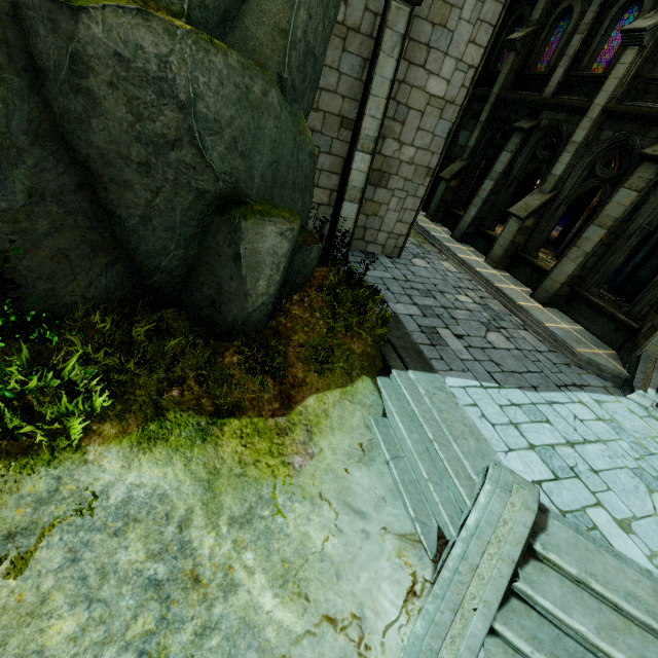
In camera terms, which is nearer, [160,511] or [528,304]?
[160,511]

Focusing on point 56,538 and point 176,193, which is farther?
point 176,193

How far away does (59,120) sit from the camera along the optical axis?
402 cm

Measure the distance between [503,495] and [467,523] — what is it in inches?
22.7

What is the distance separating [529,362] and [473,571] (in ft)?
18.5

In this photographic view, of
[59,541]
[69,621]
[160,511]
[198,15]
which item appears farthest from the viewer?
[198,15]

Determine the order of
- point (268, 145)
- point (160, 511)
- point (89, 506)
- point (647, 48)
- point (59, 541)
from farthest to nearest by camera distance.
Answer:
point (647, 48) → point (268, 145) → point (160, 511) → point (89, 506) → point (59, 541)

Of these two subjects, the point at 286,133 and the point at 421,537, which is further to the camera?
the point at 286,133

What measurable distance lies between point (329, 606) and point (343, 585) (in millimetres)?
257

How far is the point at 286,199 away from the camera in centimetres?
616

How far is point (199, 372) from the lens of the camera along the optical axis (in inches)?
204

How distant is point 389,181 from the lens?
9.87 metres

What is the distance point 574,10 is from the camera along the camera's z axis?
11.3 meters

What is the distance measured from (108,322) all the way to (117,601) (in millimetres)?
3271

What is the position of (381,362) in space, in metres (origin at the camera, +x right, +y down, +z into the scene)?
(1.07, 0.67, 6.63)

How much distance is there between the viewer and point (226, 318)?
5621 millimetres

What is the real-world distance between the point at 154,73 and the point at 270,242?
2.33m

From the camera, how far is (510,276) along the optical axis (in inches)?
490

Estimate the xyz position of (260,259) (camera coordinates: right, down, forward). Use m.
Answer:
(-1.06, -1.08, 5.10)

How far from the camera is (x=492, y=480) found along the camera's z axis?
437 centimetres

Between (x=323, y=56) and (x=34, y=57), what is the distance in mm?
4347

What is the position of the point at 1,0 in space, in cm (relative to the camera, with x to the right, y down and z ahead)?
(-349, -350, 350)

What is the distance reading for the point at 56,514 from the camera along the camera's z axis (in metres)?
3.24
